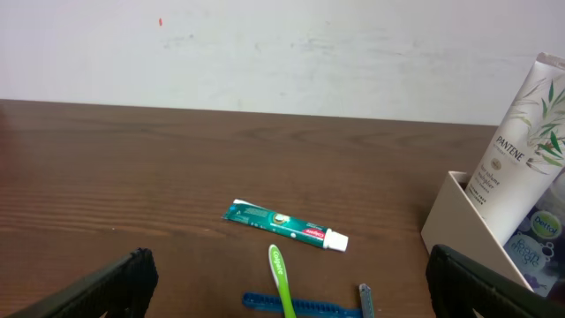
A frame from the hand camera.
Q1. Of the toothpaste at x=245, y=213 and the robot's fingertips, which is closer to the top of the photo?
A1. The toothpaste at x=245, y=213.

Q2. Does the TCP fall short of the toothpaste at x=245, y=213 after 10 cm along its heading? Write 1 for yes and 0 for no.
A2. 1

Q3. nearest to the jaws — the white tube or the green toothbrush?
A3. The green toothbrush.

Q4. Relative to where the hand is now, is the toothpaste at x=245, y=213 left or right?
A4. Left.

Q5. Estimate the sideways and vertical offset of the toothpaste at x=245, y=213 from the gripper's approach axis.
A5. Left: 4.5 cm; down: 13.1 cm.

